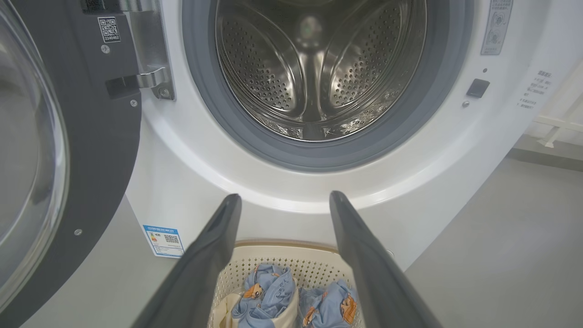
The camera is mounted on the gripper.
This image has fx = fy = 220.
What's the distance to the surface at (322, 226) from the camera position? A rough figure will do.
Seen from the camera, the surface at (322, 226) lies at a depth of 42 cm.

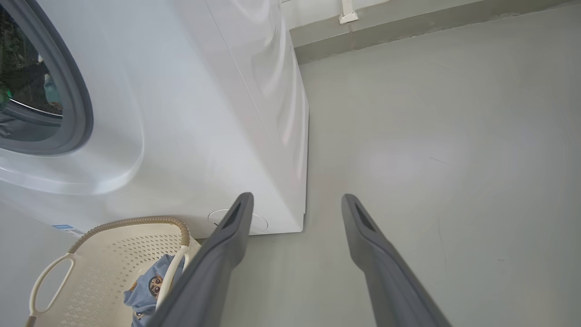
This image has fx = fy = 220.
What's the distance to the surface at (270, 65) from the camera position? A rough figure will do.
Seen from the camera, the surface at (270, 65) lies at a depth of 35 cm.

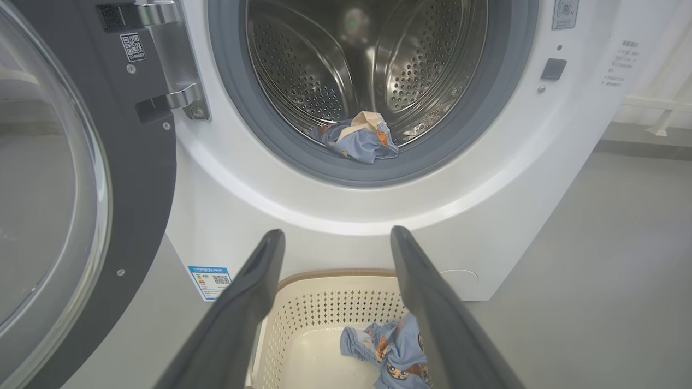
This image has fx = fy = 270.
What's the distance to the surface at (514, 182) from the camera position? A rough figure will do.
Seen from the camera, the surface at (514, 182) lies at a depth of 36 cm.

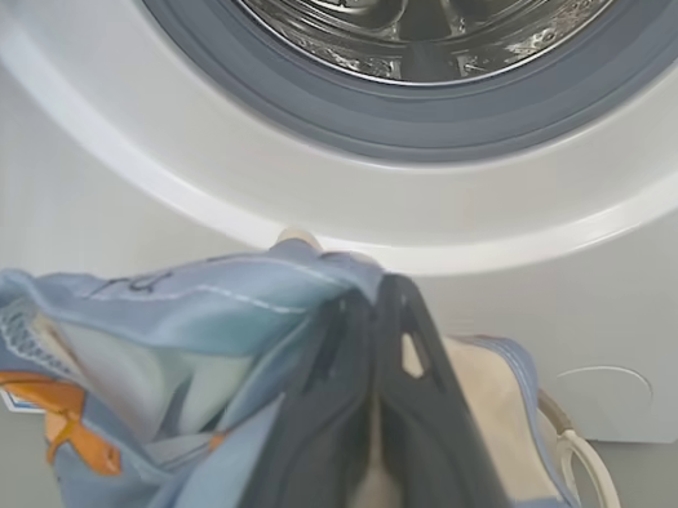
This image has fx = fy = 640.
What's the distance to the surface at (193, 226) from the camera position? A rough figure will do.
Seen from the camera, the surface at (193, 226) lies at a depth of 40 cm.

